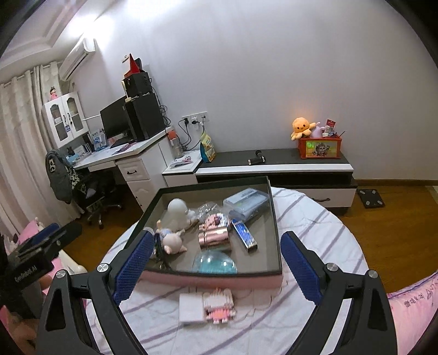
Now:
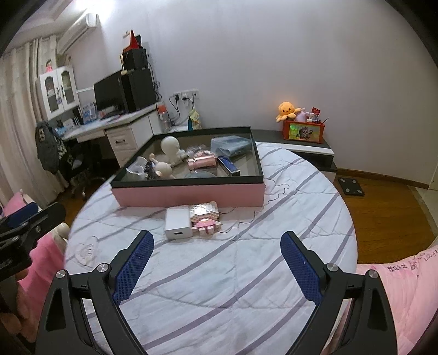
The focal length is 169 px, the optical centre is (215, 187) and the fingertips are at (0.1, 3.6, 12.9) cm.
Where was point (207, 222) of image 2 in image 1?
[221, 315]
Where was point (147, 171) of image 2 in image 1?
[155, 246]
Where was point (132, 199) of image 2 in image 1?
[143, 276]
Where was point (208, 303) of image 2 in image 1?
out of view
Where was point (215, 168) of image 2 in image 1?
[229, 242]
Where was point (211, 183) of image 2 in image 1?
[225, 276]
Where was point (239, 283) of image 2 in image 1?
out of view
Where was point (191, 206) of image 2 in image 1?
[204, 294]
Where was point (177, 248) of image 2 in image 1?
[193, 335]
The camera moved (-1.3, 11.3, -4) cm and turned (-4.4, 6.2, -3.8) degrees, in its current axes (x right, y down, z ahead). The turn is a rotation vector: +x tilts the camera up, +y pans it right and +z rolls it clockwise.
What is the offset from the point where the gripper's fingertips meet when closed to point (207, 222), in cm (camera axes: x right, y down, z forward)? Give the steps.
In image 1: (221, 315)
Lens distortion: too large to triangulate
Estimated depth ~ 23.9 cm
Right of the camera ~ -1.2 cm
Down from the camera ~ 5.1 cm
Offset = (right, down, depth) - fingertips = (-1.2, 5.1, 23.9) - (0.1, 3.6, 12.9) = (-1.3, 1.5, 11.0) cm
Between the fingers? no
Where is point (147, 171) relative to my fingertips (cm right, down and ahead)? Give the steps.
In image 1: (155, 246)
Lens distortion: too large to triangulate
Estimated depth ~ 32.8 cm
Right of the camera ~ -14.1 cm
Down from the camera ~ -3.2 cm
Offset = (right, down, depth) - fingertips = (-14.1, -3.2, 32.8) - (0.1, 3.6, 12.9) = (-14.2, -6.8, 19.9) cm
Between the fingers? no
